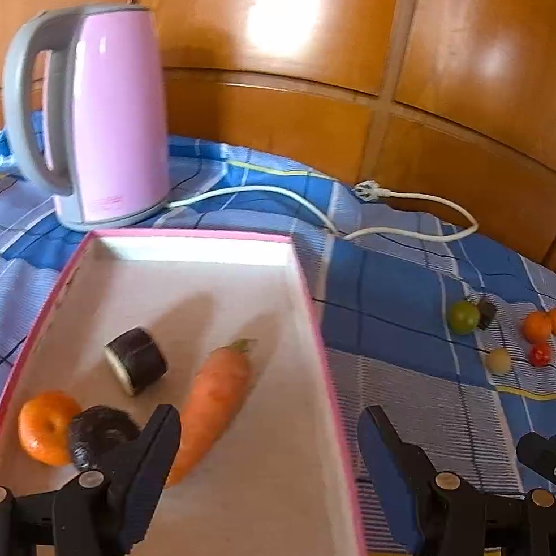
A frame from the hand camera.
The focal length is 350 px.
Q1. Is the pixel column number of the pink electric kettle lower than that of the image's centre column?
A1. Yes.

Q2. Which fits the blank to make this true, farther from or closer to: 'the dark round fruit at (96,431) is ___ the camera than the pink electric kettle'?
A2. Closer to.

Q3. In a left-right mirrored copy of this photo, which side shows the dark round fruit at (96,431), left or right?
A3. Right.

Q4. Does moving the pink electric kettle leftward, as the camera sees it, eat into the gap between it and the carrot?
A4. No.

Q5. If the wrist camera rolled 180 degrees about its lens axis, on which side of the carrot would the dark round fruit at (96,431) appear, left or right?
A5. Right.

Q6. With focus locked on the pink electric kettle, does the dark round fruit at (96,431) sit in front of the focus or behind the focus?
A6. In front of the focus.

